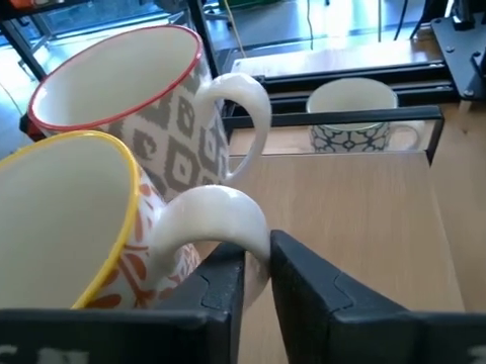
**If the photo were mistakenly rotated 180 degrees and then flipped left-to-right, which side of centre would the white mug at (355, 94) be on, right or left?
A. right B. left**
A

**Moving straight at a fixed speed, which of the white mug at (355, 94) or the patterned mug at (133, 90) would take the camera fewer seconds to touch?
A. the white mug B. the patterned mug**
B

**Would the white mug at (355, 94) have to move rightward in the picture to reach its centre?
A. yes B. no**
B

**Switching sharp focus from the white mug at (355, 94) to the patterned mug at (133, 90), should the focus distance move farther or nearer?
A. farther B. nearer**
B

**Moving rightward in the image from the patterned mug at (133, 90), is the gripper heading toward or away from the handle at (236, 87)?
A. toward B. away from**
A

